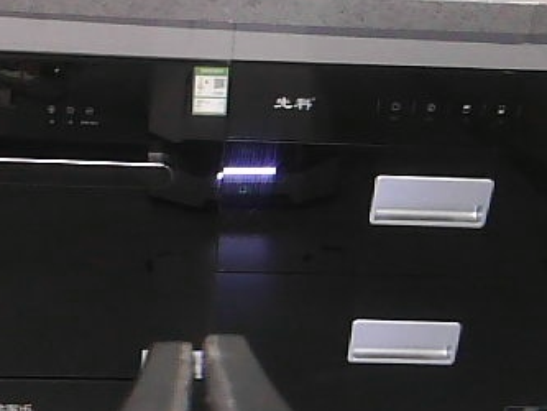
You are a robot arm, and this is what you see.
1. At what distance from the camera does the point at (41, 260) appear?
Around 1088 millimetres.
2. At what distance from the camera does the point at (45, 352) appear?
Around 1164 millimetres.
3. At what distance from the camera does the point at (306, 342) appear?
Around 1218 millimetres.
